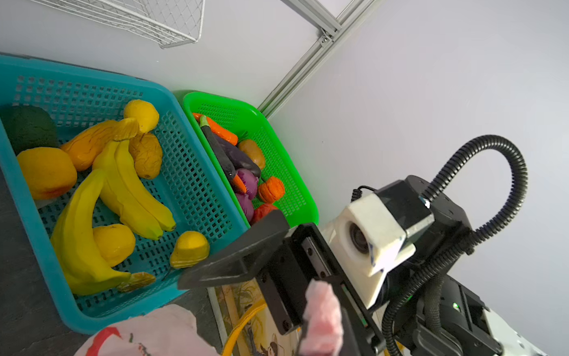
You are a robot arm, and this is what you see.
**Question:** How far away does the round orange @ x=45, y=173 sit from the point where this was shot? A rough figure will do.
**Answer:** Around 394mm.

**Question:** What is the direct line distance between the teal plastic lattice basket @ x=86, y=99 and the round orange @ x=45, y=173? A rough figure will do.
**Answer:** That's roughly 147mm.

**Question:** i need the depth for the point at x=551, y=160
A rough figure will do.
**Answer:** Approximately 482mm.

